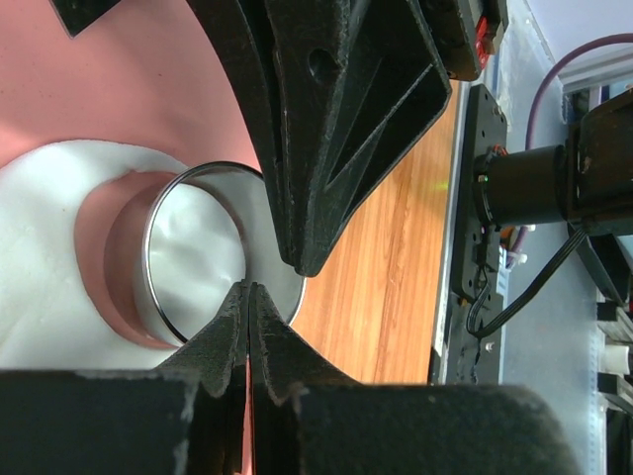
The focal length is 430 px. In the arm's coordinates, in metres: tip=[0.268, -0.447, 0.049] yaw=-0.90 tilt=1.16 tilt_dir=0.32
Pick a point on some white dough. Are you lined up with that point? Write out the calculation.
White dough: pixel (19, 321)
Going straight down, the gripper lands at: (203, 292)
Offset right in the picture: about -0.069 m
Offset up in the picture: about -0.009 m
Picture right, in the arm's axes = (cos(yaw), sin(yaw)) = (cos(-0.90), sin(-0.90)) = (0.622, -0.783)
Picture up, in the arm's axes = (-sin(yaw), cos(yaw)) = (0.783, 0.622)
Move = offset right * picture right + offset up * picture up = -0.069 * (0.622, -0.783) + (-0.009) * (0.783, 0.622) = (-0.050, 0.048) m
New position = tip + move = (0.268, -0.447) + (-0.050, 0.048) = (0.218, -0.399) m
Distance to move = sqrt((-0.050)^2 + 0.048^2) = 0.069 m
Lined up (within 0.02 m)? 0.069 >= 0.02, so no
